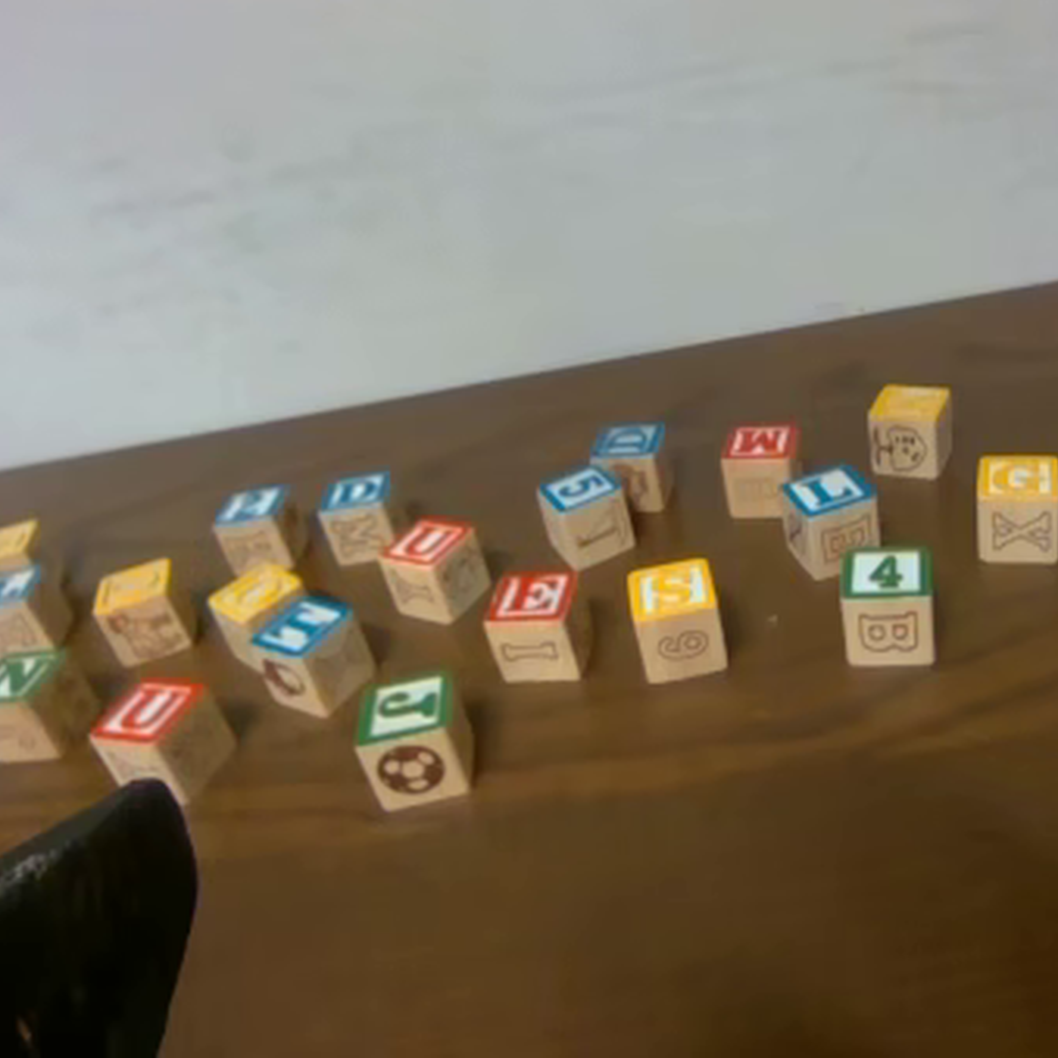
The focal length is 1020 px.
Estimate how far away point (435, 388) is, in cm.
62.8
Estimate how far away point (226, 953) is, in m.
0.297
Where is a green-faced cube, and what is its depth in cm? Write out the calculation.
Position in the image: (887, 572)
Edges: (889, 550), (889, 663)
Size in pixels = 663 − 550 = 113 px
Physical size ≈ 3.9 cm
Distance = focal length × physical size / size in pixels = 1020 × 3.9 / 113 = 35.2 cm
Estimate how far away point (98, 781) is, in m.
0.372
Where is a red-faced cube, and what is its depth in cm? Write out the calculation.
Position in the image: (541, 619)
Edges: (534, 572), (541, 678)
Size in pixels = √((541 − 534)² + (678 − 572)²) = 106 px
Physical size ≈ 3.9 cm
Distance = focal length × physical size / size in pixels = 1020 × 3.9 / 106 = 37.5 cm
